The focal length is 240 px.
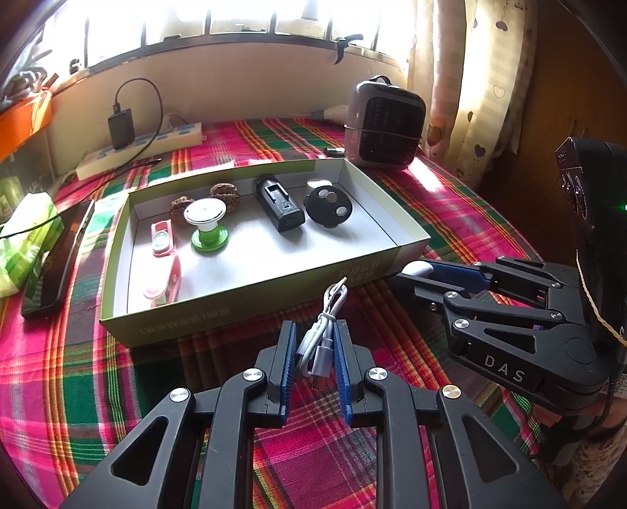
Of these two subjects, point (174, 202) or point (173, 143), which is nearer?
point (174, 202)

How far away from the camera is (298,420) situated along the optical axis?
0.113 metres

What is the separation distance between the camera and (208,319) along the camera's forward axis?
0.431 feet

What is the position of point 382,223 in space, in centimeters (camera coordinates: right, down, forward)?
(6.8, -4.2, 23.0)

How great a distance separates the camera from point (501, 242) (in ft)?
0.878

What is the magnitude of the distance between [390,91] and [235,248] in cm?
27.8

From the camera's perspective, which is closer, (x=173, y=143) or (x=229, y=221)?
(x=229, y=221)

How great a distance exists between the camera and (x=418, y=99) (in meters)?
0.257

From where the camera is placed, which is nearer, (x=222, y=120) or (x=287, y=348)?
(x=287, y=348)

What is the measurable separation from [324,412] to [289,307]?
0.073 m

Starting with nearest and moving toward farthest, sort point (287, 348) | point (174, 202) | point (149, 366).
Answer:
1. point (287, 348)
2. point (149, 366)
3. point (174, 202)

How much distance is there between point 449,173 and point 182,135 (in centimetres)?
50.1

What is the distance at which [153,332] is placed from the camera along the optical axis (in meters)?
0.117

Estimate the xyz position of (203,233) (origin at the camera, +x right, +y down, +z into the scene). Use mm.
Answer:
(-88, -26, 178)

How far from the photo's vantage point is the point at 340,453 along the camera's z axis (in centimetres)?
10.2

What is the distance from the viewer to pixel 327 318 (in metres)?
0.119

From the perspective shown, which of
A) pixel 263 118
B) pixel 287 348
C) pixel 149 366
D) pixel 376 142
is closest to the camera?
pixel 287 348

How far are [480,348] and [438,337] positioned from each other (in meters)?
0.089

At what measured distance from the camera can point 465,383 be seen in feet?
0.438

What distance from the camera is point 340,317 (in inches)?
6.35

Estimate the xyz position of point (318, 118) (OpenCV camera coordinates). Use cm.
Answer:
(1.1, -33.1, 47.0)

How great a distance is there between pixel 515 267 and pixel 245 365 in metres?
0.193

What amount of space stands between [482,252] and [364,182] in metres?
0.168
